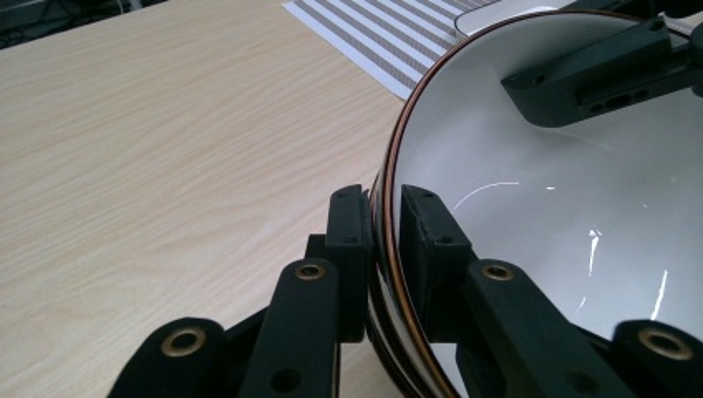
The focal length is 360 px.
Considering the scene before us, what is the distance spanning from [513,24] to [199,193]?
0.214 meters

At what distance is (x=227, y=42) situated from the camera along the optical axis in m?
0.367

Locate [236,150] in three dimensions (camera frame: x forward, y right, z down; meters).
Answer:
(0.268, -0.086, -0.037)

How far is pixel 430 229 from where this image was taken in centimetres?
7.6

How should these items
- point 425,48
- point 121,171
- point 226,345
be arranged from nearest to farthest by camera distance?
1. point 226,345
2. point 121,171
3. point 425,48

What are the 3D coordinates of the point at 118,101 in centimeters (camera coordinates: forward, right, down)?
(31.0, -20.2, -8.4)

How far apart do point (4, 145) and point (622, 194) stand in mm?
409

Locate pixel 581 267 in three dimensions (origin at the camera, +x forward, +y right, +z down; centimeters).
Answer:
(15.6, 10.0, 3.0)

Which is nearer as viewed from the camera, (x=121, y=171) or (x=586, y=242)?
(x=586, y=242)

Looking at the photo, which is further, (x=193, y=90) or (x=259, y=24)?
(x=259, y=24)

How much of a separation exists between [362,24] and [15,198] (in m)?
0.333

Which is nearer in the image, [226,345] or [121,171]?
[226,345]

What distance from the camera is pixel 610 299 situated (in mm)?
151

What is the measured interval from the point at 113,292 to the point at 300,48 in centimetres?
26.5

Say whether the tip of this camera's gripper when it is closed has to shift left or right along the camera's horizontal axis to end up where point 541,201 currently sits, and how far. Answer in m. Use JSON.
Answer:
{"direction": "right", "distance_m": 0.071}

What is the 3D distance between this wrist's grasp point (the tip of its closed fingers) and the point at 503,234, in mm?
69

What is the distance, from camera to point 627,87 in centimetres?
8.7

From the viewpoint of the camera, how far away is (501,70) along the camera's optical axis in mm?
102

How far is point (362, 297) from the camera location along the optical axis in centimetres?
7.6

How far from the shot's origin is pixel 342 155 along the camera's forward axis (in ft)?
0.855

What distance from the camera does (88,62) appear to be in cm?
35.2

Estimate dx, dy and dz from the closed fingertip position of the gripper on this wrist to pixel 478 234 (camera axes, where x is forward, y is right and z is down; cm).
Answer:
(3.9, 4.4, 0.8)

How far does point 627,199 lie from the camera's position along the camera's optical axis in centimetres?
14.6

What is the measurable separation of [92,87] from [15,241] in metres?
0.166

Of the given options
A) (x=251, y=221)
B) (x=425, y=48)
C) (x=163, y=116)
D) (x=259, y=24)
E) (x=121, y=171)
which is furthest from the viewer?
(x=259, y=24)

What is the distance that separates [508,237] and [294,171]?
150 mm

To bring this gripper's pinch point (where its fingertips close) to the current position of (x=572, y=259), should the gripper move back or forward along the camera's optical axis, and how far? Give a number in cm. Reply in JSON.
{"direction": "forward", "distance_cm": 4.3}
